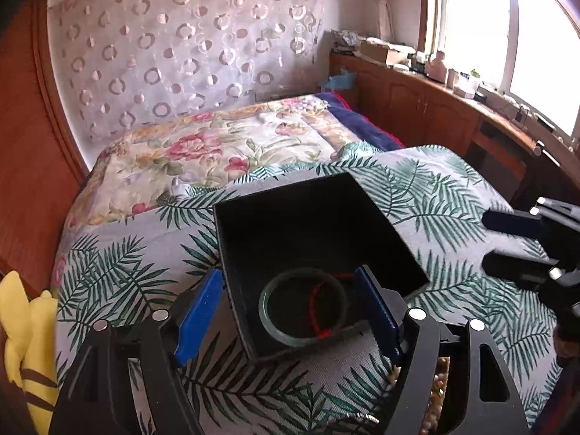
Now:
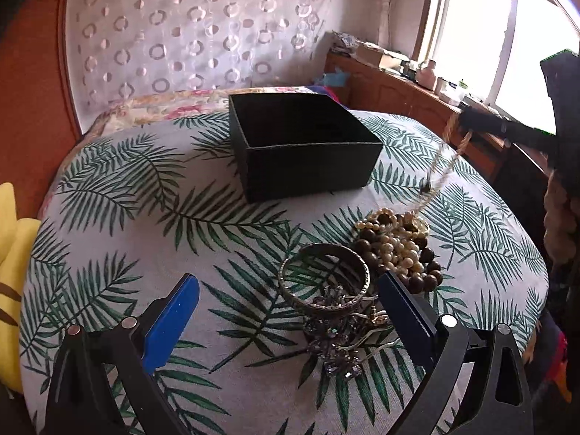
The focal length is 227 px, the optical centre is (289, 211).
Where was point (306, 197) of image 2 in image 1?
[330, 346]
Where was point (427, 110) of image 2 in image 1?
[443, 107]
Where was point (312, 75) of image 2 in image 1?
[317, 79]
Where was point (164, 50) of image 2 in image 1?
[159, 73]
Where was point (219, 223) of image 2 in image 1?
[235, 393]
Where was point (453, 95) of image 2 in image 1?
[467, 87]
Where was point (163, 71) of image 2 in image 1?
[162, 94]
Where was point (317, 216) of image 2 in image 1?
[343, 372]
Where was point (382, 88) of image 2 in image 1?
[392, 86]
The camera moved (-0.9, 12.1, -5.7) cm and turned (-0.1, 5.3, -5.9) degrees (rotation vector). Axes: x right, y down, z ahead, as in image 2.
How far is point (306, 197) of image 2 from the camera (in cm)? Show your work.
Same point in image 1: (330, 346)
Lens distortion: too large to triangulate
Estimated depth: about 21.1 cm
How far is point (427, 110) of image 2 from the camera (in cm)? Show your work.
Same point in image 1: (443, 107)
Lens distortion: too large to triangulate
Estimated depth: about 115.6 cm
